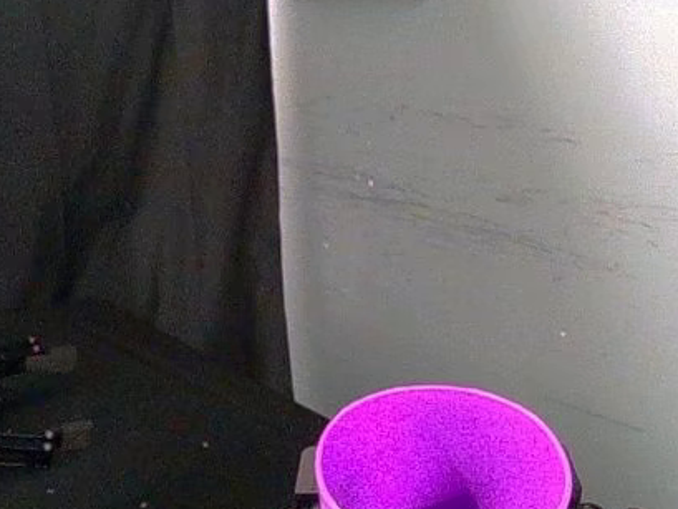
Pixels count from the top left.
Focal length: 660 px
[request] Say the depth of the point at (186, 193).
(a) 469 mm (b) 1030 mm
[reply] b
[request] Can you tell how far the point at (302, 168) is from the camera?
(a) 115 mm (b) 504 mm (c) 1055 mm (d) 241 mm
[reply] c
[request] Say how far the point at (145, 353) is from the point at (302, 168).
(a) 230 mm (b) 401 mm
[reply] b
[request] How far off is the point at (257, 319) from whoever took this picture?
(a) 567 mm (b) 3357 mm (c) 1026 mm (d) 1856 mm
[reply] c
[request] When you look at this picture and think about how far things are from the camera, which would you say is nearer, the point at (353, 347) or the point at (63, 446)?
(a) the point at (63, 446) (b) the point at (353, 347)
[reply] a
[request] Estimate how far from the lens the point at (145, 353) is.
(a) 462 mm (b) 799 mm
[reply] b
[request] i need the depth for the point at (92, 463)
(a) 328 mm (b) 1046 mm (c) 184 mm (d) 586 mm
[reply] d
